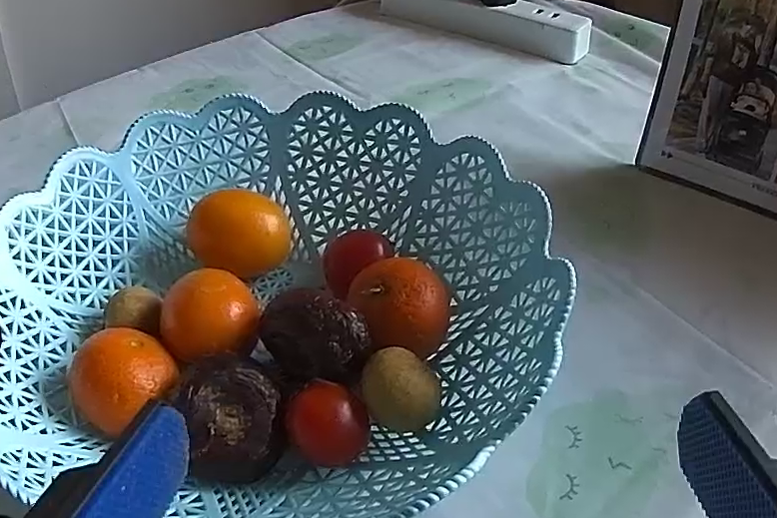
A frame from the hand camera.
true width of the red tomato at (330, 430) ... 0.027m
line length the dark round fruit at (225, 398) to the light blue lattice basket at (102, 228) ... 0.113m
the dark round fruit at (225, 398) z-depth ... 0.180m
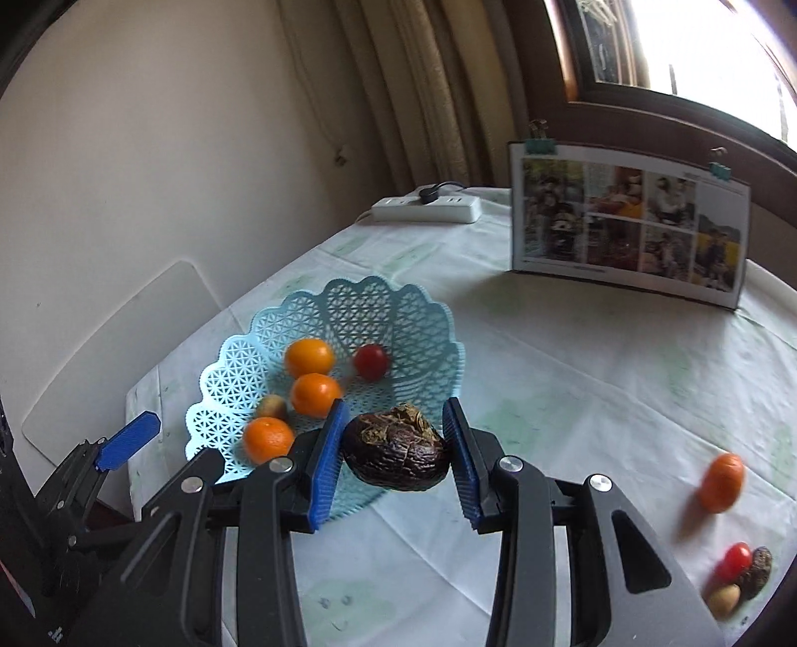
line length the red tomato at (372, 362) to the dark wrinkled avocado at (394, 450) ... 0.148m
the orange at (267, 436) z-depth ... 0.192m
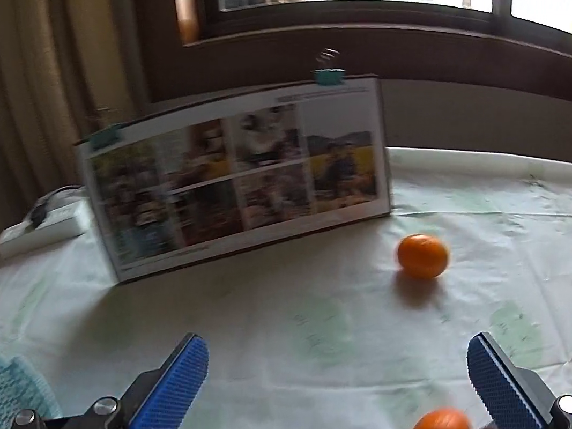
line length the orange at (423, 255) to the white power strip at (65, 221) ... 0.433m
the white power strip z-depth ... 0.327m
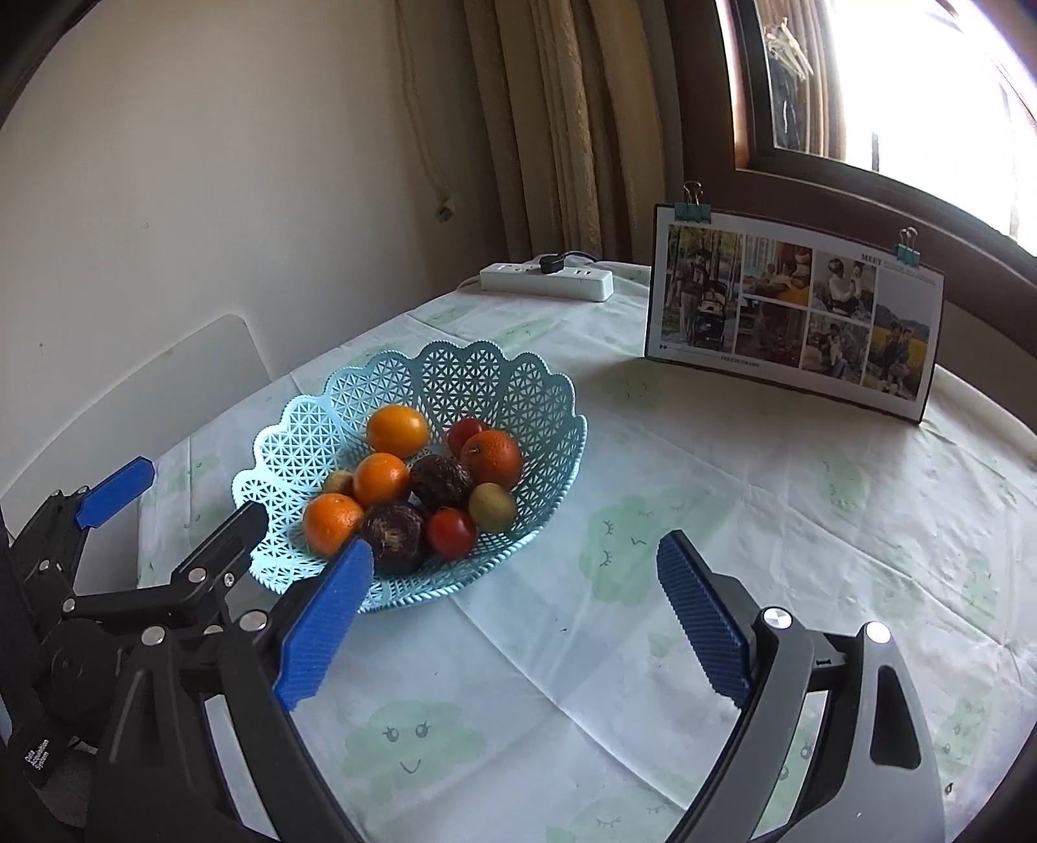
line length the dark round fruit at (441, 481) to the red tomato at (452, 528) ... 0.027m
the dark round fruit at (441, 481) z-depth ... 0.212m
